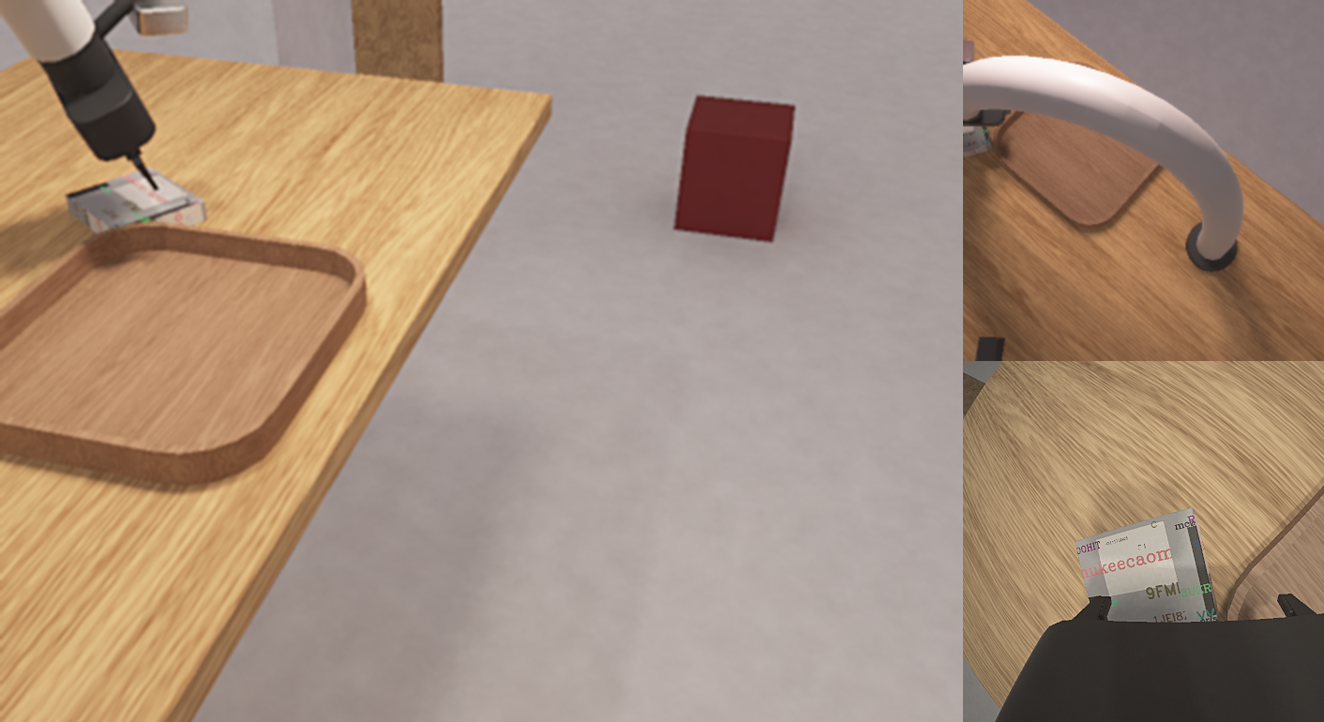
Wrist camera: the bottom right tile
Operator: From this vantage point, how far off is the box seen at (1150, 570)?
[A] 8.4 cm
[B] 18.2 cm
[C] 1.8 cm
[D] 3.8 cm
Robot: [B]
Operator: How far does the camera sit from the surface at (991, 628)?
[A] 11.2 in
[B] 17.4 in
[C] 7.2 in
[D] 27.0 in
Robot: [A]
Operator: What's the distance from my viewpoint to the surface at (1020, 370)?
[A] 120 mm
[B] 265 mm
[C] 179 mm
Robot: [B]
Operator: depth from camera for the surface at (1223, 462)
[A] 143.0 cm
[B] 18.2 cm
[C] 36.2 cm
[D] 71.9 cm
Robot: [B]
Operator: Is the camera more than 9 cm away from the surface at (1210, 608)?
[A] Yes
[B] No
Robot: [A]
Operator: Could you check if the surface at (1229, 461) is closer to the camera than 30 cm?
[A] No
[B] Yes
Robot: [B]
